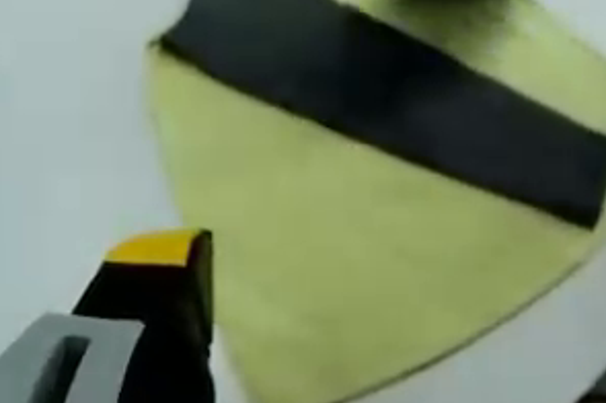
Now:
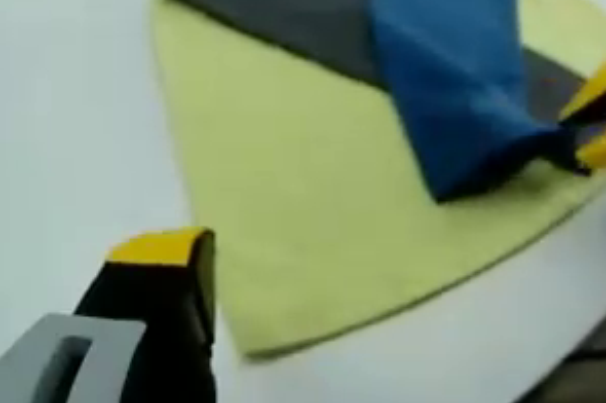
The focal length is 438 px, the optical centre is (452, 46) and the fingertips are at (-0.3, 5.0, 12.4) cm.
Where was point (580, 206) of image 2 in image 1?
[585, 260]
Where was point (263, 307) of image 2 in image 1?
[280, 370]
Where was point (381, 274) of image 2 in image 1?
[394, 334]
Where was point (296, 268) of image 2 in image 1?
[311, 331]
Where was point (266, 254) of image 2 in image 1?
[280, 319]
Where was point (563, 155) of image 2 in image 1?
[565, 207]
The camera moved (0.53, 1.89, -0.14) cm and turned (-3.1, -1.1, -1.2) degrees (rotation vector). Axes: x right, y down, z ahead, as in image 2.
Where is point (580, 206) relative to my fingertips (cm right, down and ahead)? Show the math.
In image 1: (585, 260)
Lens distortion: too large to triangulate
Depth by eye ≈ 22.4 cm
Right of the camera ≈ 7.1 cm
Down from the camera ≈ 8.8 cm
From the fingertips = (right, down, depth) − fingertips = (7.1, 8.8, 22.4) − (-0.3, 5.0, 12.4) = (7.4, 3.8, 10.0) cm
Is that point where the fingertips would close? no
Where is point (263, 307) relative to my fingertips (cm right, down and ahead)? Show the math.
In image 1: (280, 370)
Lens distortion: too large to triangulate
Depth by eye ≈ 14.2 cm
Right of the camera ≈ -7.6 cm
Down from the camera ≈ 10.5 cm
From the fingertips = (right, down, depth) − fingertips = (-7.6, 10.5, 14.2) − (-0.3, 5.0, 12.4) = (-7.3, 5.5, 1.8) cm
Is that point where the fingertips would close? no
